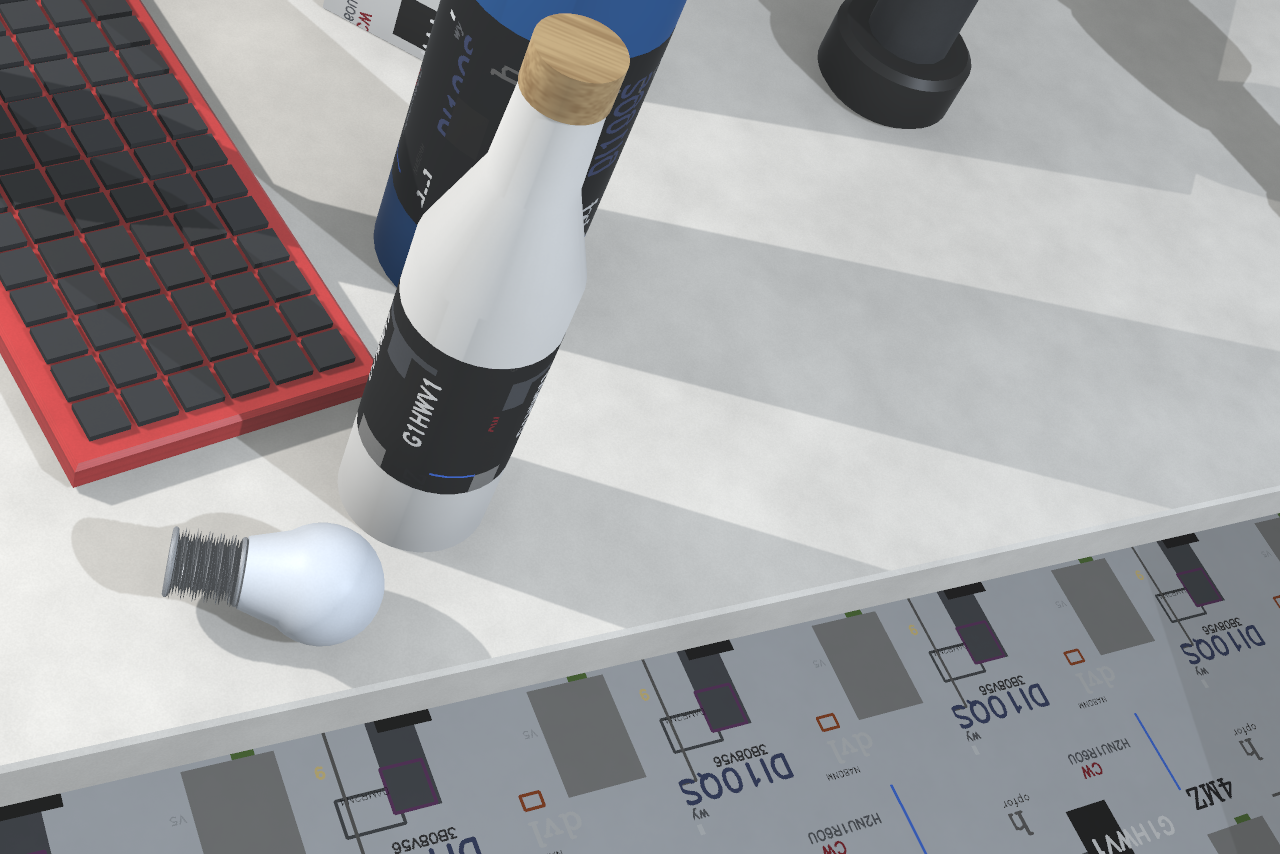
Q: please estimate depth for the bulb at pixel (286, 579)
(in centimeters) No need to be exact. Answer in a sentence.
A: From the lens, the bulb at pixel (286, 579) is about 59 centimeters away.
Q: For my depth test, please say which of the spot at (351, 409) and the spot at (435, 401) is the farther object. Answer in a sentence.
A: Between the spot at (351, 409) and the spot at (435, 401), the greater distance from the camera belongs to the spot at (351, 409).
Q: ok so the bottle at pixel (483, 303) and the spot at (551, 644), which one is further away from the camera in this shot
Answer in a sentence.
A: In terms of distance to the camera, between the bottle at pixel (483, 303) and the spot at (551, 644) the larger belongs to the spot at (551, 644).
